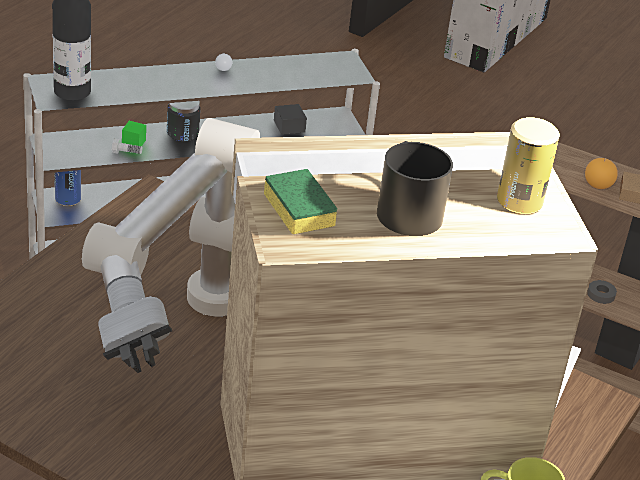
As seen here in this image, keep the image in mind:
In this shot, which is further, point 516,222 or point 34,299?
point 34,299

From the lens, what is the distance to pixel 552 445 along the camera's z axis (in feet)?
7.38

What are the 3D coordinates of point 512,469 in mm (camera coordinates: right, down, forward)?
(283, 337, 2095)

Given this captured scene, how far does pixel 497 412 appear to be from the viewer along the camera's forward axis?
2.09 meters

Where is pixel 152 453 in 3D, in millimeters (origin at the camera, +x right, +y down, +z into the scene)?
(-253, 322, 2153)

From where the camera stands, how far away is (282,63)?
11.917 feet

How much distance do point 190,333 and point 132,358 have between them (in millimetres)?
243

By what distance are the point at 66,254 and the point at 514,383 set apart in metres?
0.88

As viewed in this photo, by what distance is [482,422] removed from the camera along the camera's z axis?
209.3cm

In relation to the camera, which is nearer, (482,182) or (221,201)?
(482,182)

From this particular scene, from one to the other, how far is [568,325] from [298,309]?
39.5 cm

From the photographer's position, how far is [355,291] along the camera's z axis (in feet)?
6.20

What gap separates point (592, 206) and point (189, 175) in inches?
97.25

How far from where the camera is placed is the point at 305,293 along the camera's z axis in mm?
1877

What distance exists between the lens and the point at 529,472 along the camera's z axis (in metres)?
2.12

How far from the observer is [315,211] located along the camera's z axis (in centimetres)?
188.8

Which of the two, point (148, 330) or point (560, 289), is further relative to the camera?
point (148, 330)
